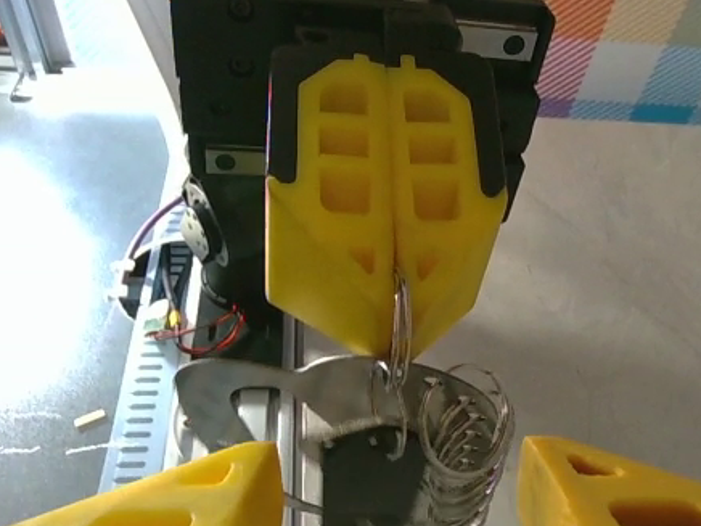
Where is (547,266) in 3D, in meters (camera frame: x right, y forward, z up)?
(0.189, 0.597, -0.003)

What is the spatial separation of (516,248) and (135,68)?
0.48 metres

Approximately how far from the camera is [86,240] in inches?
22.69

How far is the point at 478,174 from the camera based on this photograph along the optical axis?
13.2 centimetres

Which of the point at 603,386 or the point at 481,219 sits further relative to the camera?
the point at 603,386

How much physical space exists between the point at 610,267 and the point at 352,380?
1.752 feet

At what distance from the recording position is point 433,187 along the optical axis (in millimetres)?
131

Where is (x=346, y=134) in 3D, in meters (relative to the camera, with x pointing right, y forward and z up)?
(-0.001, 0.134, 0.027)

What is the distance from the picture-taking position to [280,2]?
0.15 meters

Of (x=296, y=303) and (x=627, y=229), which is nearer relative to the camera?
(x=296, y=303)

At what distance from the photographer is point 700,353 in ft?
1.79

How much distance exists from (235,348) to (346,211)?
399 millimetres

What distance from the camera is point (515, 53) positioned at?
174 millimetres

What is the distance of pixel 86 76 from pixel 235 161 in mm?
625

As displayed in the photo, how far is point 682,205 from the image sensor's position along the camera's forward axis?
66.7cm

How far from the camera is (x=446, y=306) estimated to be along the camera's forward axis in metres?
0.13

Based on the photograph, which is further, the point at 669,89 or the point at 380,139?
the point at 669,89

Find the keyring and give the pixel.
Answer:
(401, 319)
